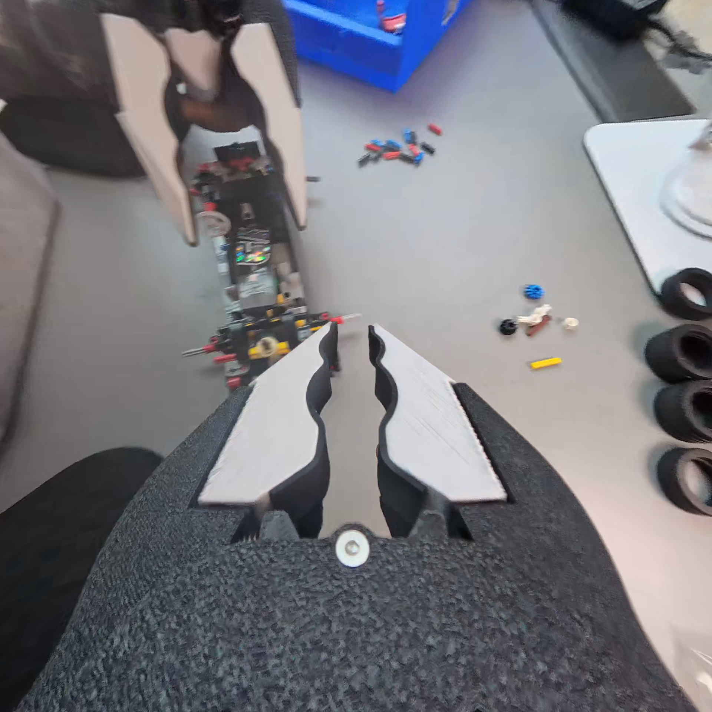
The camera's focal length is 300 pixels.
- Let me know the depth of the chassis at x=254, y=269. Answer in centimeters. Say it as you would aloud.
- twenty centimetres
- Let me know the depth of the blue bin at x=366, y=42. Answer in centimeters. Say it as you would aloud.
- twenty-nine centimetres
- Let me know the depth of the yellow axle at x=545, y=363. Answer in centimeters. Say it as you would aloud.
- twenty-three centimetres
